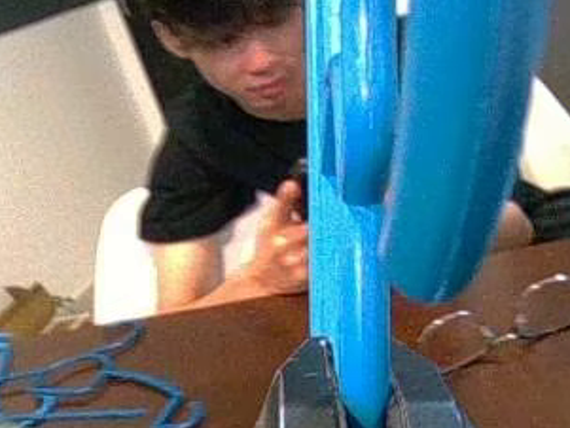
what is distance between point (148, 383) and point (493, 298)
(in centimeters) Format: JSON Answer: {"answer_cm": 28.3}
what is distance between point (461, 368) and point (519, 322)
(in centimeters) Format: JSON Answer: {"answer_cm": 5.5}
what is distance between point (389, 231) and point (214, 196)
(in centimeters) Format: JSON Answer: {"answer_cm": 85.9}
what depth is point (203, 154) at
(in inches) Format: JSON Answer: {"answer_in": 35.7}
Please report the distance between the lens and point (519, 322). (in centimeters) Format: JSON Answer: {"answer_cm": 51.0}
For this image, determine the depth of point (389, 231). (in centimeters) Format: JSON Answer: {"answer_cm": 6.2}
